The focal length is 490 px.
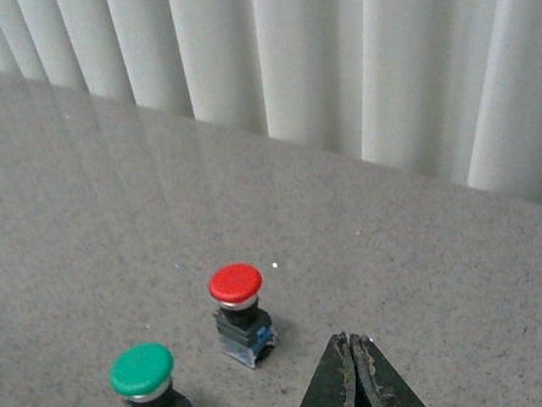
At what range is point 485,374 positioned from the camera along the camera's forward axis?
35.0 centimetres

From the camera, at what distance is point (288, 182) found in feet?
2.046

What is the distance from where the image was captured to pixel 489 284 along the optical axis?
429 mm

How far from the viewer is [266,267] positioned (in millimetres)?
485

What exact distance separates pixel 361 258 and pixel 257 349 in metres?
0.162

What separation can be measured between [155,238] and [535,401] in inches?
15.67

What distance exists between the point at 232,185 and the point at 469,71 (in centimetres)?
31.4

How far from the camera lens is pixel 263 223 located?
55.1 cm

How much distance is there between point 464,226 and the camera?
50.8 centimetres

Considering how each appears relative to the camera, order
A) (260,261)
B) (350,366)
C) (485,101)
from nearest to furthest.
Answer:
(350,366), (260,261), (485,101)

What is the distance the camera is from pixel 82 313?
450 millimetres

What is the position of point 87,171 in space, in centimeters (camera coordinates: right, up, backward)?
(-26.1, 4.5, -70.6)

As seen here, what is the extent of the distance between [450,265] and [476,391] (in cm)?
14.5

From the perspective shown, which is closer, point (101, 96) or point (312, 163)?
point (312, 163)

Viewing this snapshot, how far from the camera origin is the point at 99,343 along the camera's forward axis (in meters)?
0.415

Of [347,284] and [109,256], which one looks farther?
[109,256]

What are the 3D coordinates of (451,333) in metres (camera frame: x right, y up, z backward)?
(0.149, -0.107, -0.388)

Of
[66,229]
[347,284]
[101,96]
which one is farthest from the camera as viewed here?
[101,96]

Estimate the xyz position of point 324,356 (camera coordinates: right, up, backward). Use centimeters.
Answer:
(1.0, -2.8, -8.7)

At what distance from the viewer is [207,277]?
47.8 centimetres

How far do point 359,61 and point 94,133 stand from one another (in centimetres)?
45.3

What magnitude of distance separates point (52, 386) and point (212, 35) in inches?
20.60

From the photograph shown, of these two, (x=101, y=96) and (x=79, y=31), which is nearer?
(x=79, y=31)
